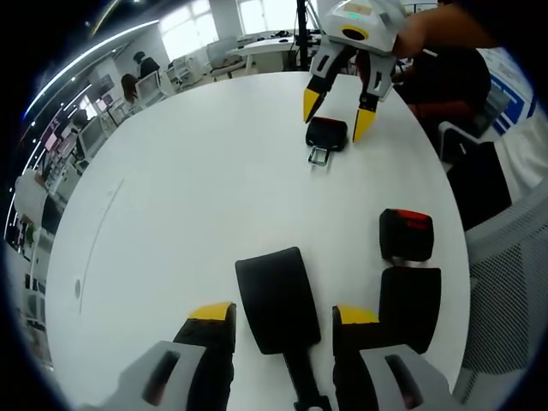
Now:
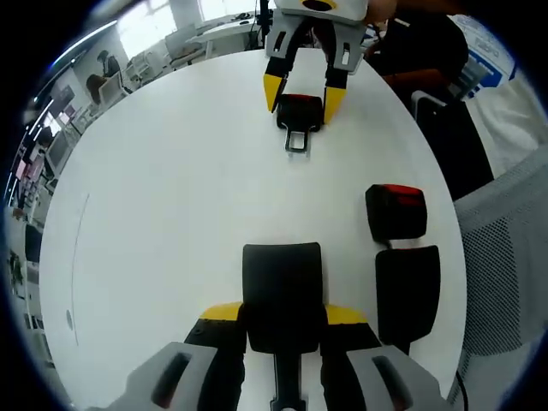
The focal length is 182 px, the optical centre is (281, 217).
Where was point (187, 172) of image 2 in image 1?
[219, 176]
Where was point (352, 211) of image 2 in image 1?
[365, 229]
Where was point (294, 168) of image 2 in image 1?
[317, 184]
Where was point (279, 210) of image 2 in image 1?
[298, 220]
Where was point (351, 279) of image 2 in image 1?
[355, 293]
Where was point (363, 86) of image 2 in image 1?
[391, 113]
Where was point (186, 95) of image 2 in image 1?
[225, 105]
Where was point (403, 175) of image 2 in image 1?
[419, 202]
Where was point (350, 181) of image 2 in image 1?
[367, 202]
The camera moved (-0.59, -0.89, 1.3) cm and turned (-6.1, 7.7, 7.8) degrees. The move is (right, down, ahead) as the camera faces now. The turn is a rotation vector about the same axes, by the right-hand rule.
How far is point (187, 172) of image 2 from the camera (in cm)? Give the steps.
In image 1: (219, 176)
Lens distortion: too large to triangulate
Depth ≈ 17.1 cm
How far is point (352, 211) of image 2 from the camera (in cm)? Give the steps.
In image 1: (365, 229)
Lens distortion: too large to triangulate
Depth ≈ 14.8 cm
